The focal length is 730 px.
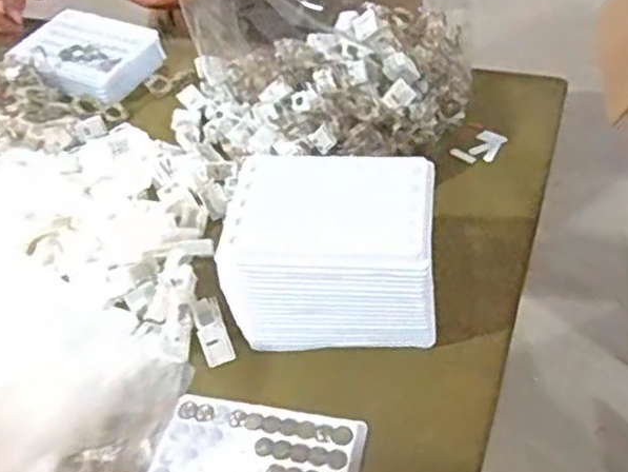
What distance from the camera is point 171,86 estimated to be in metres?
0.748

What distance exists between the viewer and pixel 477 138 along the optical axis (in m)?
0.645

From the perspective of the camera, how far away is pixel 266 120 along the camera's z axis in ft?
1.896

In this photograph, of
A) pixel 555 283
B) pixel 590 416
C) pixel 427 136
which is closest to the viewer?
pixel 427 136

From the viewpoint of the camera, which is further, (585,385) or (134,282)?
(585,385)

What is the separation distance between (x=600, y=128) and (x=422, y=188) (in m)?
1.207

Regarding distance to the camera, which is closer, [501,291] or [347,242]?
[347,242]

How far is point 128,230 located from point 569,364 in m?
0.979

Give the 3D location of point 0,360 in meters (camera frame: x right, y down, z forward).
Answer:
(-0.206, 0.082, 0.486)

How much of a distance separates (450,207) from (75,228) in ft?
0.991

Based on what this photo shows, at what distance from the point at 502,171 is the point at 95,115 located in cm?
38.9

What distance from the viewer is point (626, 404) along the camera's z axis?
1.253 metres

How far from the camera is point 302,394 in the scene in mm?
502

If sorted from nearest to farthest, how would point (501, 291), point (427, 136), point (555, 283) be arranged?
1. point (501, 291)
2. point (427, 136)
3. point (555, 283)

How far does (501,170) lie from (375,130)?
0.417ft

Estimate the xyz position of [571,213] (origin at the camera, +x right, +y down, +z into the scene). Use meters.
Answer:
(0.521, -0.045, 1.468)

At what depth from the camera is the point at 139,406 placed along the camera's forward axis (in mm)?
472

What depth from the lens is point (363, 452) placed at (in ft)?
1.488

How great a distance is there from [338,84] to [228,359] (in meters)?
0.225

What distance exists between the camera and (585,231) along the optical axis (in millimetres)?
1457

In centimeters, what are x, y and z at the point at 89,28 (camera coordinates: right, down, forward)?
(-23.7, -21.9, 79.1)

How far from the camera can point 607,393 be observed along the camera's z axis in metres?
1.272

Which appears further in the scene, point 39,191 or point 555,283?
point 555,283
